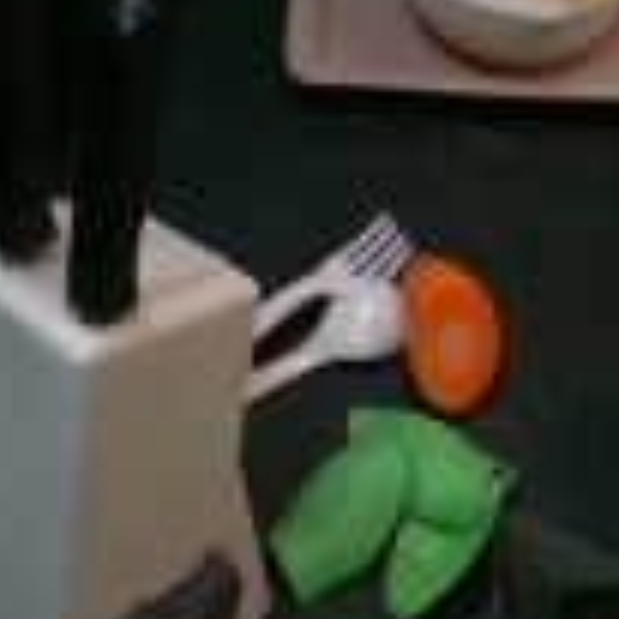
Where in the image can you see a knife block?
[27, 435]

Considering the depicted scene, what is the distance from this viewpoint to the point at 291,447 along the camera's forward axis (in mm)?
378

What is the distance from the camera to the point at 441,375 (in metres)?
0.374

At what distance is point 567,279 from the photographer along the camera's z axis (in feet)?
1.334

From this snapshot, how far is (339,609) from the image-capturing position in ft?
1.112

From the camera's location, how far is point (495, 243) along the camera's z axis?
0.420m

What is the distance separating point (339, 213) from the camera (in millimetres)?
439
